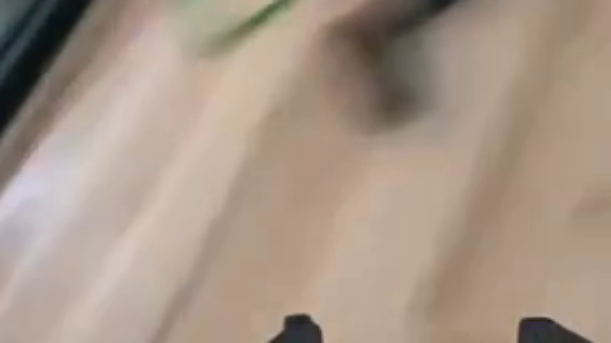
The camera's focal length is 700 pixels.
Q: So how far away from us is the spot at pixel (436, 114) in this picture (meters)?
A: around 0.298 meters
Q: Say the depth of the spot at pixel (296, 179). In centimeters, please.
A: around 30.2 centimeters
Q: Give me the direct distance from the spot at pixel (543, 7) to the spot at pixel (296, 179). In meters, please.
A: around 0.134 meters
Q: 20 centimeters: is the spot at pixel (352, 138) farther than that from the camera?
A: yes
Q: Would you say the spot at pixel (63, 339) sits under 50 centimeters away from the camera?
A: yes
